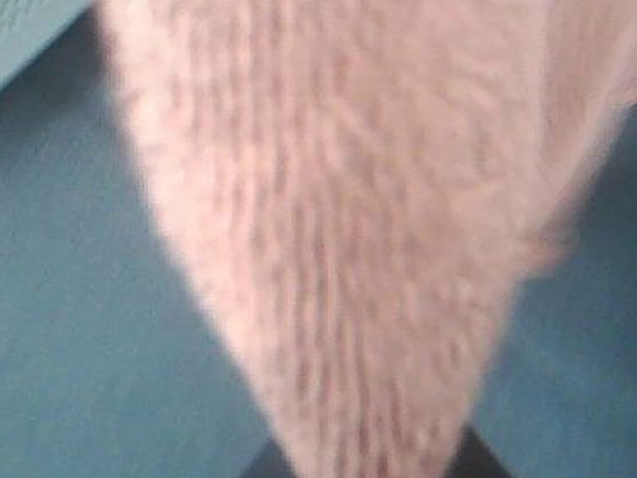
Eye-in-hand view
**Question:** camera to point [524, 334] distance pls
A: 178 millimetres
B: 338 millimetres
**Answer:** B

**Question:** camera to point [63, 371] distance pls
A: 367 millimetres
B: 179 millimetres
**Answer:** A

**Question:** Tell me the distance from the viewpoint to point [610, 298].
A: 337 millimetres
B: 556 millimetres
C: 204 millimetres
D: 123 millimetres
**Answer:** A

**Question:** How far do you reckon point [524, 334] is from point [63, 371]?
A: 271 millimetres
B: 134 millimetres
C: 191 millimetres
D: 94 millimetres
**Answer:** C

